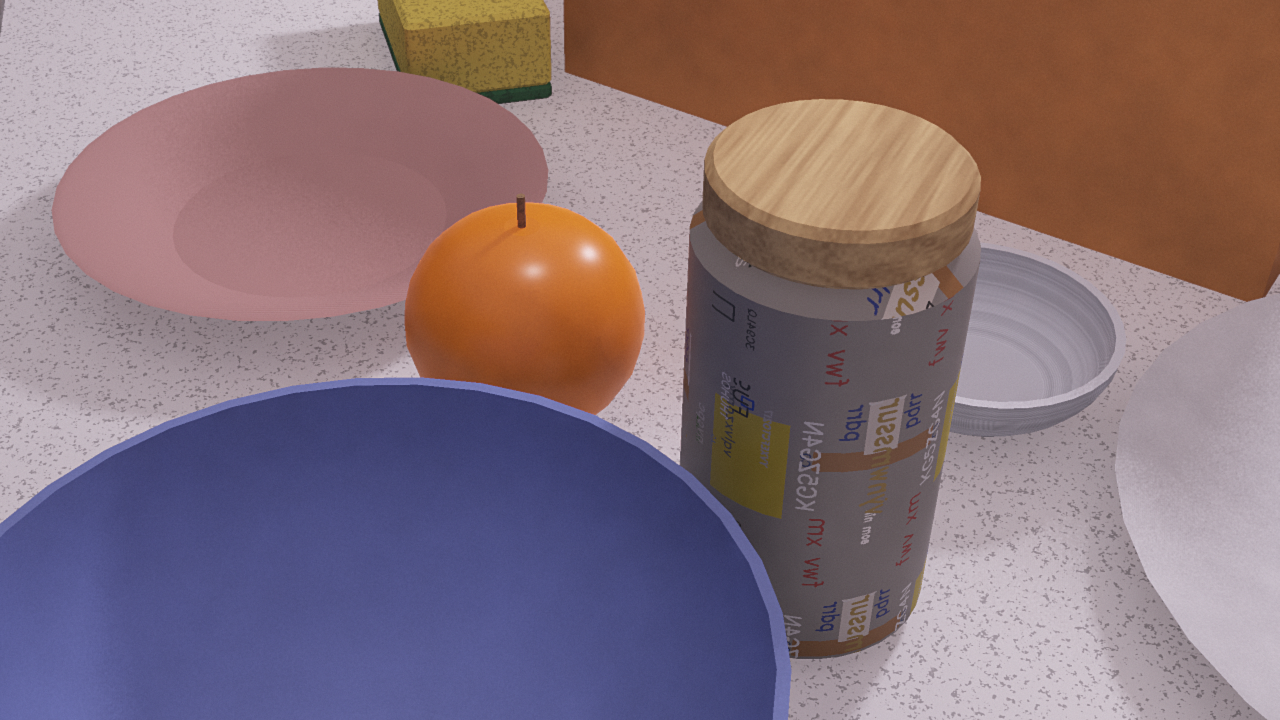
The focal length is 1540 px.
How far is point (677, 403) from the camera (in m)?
0.49
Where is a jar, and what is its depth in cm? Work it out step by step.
Position in the image: (830, 352)
Edges: (684, 354), (954, 402)
Size in pixels = sqrt((954 - 684)^2 + (402 - 354)^2) = 274 px
True size ≈ 6.5 cm
Depth = focal length * true size / size in pixels = 1540 * 6.5 / 274 = 36.5 cm
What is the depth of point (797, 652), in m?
0.39
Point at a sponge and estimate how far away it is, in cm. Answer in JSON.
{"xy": [473, 44], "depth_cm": 62.1}
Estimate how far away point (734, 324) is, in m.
0.34
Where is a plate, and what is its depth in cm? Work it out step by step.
Position in the image: (289, 191)
Edges: (52, 216), (547, 171)
Size in pixels = sqrt((547 - 52)^2 + (216 - 171)^2) = 497 px
True size ≈ 17.2 cm
Depth = focal length * true size / size in pixels = 1540 * 17.2 / 497 = 53.3 cm
